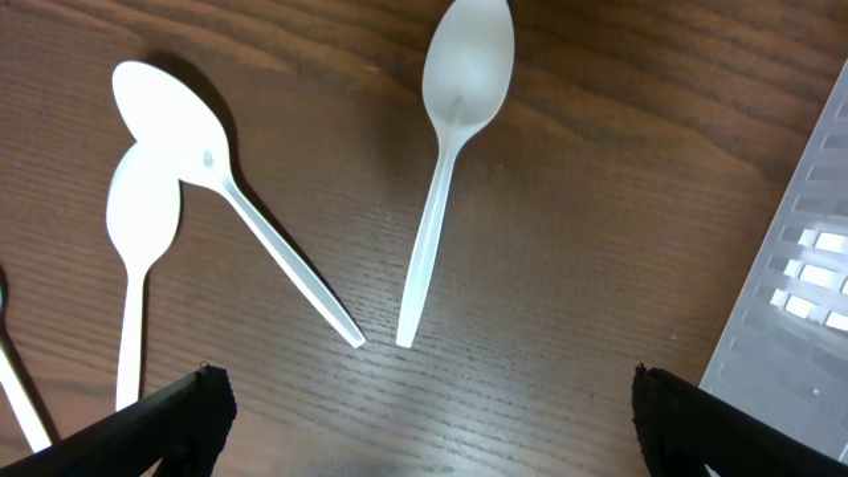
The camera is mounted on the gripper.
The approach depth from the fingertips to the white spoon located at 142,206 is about 0.128m.
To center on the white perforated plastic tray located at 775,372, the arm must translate right.
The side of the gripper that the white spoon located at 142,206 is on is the left.
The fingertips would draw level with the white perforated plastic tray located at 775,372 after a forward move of 0.063m.
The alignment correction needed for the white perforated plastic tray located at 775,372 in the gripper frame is 0.144m to the right and 0.054m down.
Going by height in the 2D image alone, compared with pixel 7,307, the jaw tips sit lower.
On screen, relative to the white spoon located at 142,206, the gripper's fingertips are lower.
